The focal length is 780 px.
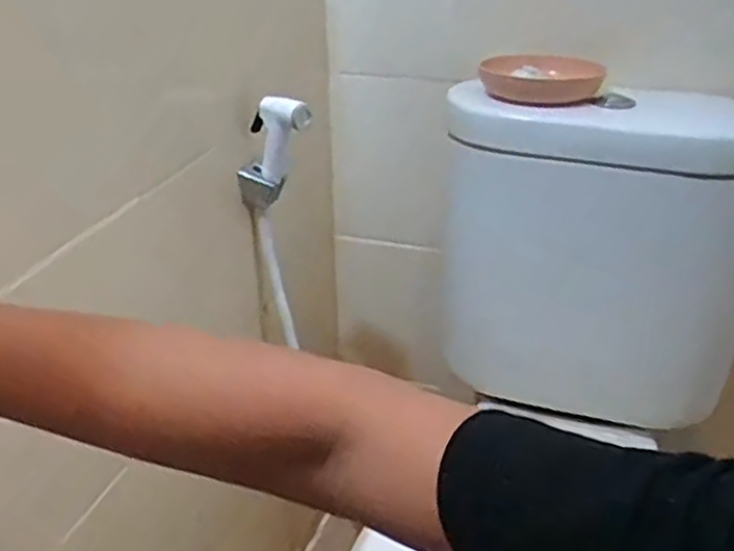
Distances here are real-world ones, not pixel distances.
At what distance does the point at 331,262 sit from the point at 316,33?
405mm

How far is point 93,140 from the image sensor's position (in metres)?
0.95

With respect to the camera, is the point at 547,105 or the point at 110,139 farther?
the point at 110,139

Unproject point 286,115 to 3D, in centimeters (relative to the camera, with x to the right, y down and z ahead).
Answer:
(-8.5, -16.9, 82.2)

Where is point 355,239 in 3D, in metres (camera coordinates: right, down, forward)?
(-0.019, -0.057, 1.224)

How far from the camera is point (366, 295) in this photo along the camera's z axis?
1.29 m

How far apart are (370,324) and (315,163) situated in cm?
30.9

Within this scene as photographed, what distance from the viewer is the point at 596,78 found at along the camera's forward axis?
86.7 centimetres

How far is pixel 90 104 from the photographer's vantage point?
923 millimetres

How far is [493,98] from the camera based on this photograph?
2.819ft

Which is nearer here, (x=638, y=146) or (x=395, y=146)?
(x=638, y=146)

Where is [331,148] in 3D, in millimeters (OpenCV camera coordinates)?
(-51, -183, 1115)

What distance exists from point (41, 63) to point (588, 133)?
0.61 m

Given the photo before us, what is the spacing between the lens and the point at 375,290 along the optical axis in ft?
4.16

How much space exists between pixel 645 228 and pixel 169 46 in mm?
592

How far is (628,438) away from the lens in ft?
3.17

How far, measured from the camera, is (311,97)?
104.6cm

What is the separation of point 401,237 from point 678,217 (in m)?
0.41

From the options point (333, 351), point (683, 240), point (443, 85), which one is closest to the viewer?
point (683, 240)

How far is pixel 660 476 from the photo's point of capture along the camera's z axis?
1.021 ft

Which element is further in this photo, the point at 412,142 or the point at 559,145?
the point at 412,142

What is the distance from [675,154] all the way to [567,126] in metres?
0.11

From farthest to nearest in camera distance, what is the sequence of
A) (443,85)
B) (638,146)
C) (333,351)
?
1. (333,351)
2. (443,85)
3. (638,146)
